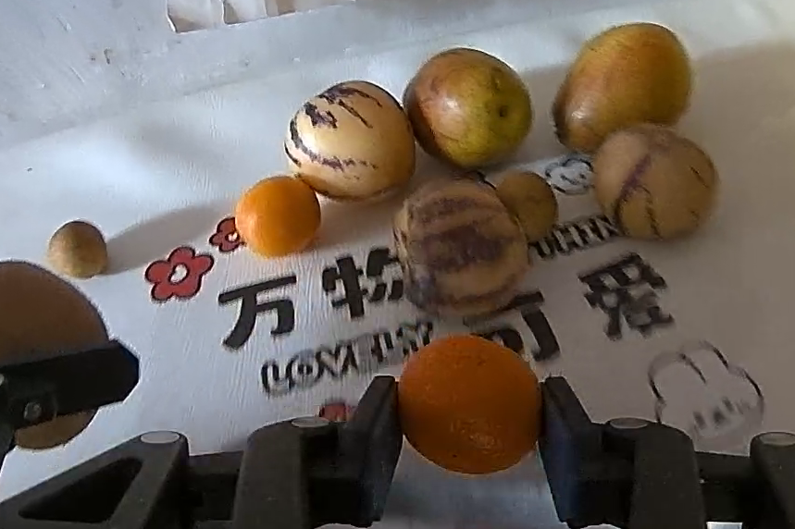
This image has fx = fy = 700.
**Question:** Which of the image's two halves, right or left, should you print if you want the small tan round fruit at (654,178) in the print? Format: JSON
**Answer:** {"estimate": "right"}

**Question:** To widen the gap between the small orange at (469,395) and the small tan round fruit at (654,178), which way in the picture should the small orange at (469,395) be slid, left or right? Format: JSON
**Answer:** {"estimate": "left"}

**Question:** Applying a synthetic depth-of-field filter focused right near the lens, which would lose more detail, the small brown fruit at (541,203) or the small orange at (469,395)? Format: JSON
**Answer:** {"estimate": "the small brown fruit"}

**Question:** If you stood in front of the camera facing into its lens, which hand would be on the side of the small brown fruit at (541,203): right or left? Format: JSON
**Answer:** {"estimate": "left"}

